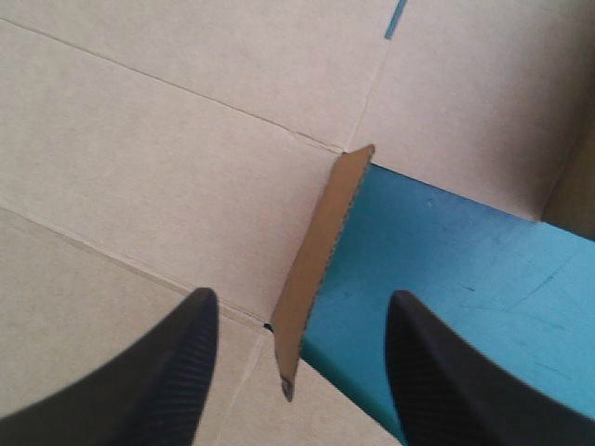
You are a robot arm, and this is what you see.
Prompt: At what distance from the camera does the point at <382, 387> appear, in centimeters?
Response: 24.3

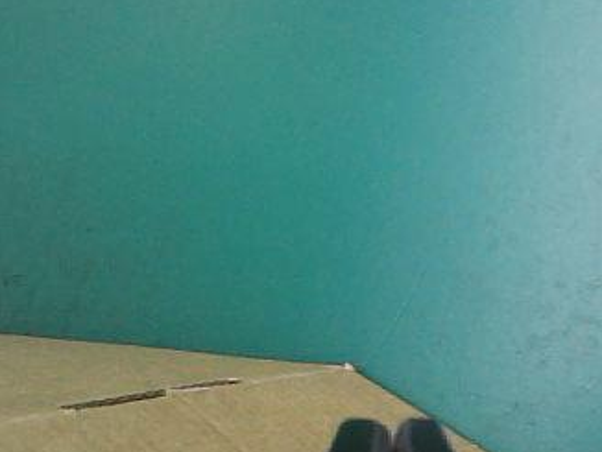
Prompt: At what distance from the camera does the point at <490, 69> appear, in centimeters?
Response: 26.5

